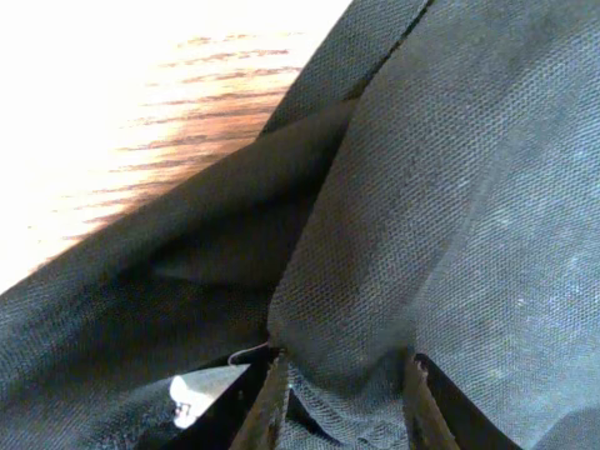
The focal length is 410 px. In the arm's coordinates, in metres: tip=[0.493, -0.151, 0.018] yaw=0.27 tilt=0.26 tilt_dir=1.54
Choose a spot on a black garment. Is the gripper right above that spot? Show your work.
Black garment: pixel (518, 245)
Going straight down, the gripper lands at: (345, 369)
Offset right in the image ≈ 0.039 m
Offset up in the image ≈ 0.030 m
Image right, in the arm's axes = (cos(yaw), sin(yaw)) = (cos(0.27), sin(0.27)) = (0.964, 0.267)
Image up, in the arm's axes = (-sin(yaw), cos(yaw)) = (-0.267, 0.964)
Move = offset right × image right + offset up × image up = 0.039 × (0.964, 0.267) + 0.030 × (-0.267, 0.964) = (0.030, 0.039) m
Goal = tip + move = (0.493, -0.151) + (0.030, 0.039) = (0.523, -0.112) m
Distance to move = √(0.030² + 0.039²) = 0.049 m
Lined up (within 0.02 m)? 0.049 ≥ 0.02, so no
